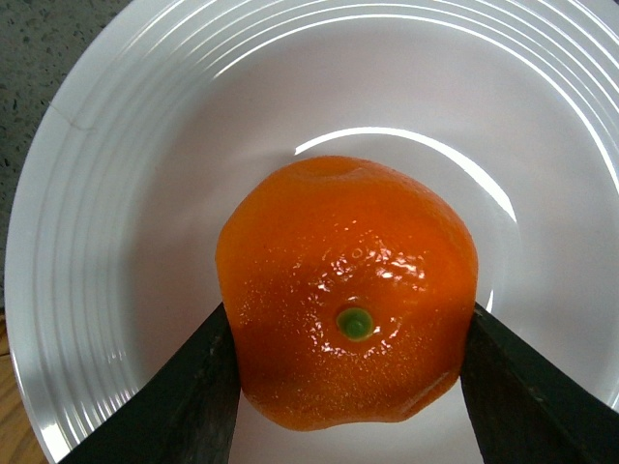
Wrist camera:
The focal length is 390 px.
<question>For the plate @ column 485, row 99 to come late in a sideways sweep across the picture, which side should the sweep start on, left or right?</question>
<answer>Left</answer>
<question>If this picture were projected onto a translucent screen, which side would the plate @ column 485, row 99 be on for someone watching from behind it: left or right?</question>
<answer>Left</answer>
